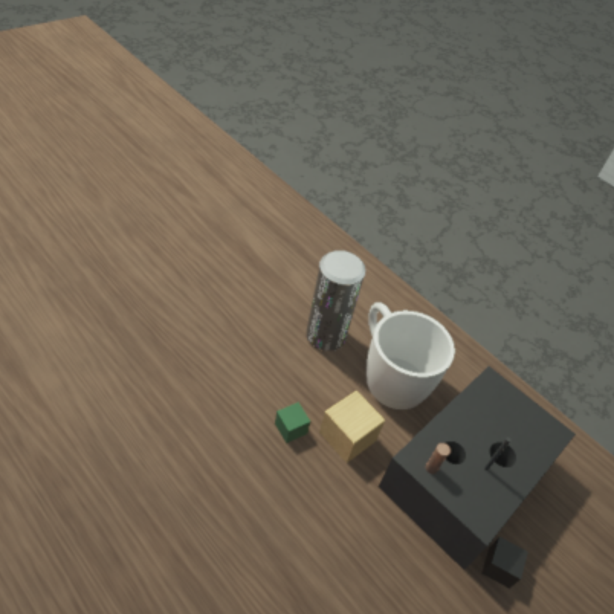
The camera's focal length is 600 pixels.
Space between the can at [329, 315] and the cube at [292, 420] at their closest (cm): 9.8 centimetres
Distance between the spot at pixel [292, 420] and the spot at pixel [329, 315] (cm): 13.2 centimetres
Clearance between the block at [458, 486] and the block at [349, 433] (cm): 3.8 centimetres
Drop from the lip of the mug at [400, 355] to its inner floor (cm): 7.9 centimetres
